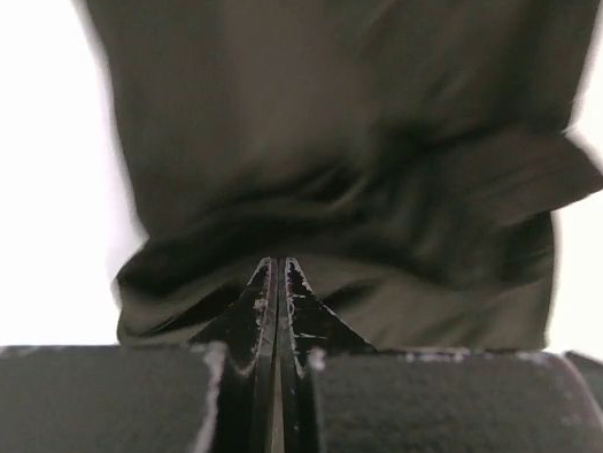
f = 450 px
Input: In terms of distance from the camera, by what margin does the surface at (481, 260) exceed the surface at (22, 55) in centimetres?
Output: Compared with the surface at (22, 55), the surface at (481, 260) is farther from the lens by 7.9 centimeters.
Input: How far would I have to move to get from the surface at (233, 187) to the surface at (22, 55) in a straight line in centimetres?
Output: The real-world distance between the surface at (233, 187) and the surface at (22, 55) is approximately 7.9 centimeters.
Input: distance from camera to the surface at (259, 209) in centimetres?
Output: The surface at (259, 209) has a depth from the camera of 17.5 centimeters.
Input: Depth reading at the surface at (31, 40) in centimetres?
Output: Looking through the camera, the surface at (31, 40) is about 13.2 centimeters away.
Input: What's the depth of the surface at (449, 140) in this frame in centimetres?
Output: The camera is separated from the surface at (449, 140) by 19.8 centimeters.
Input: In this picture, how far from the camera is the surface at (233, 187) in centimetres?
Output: The surface at (233, 187) sits 16.3 centimeters from the camera.
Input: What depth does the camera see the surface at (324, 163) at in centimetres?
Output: The depth of the surface at (324, 163) is 17.5 centimeters.
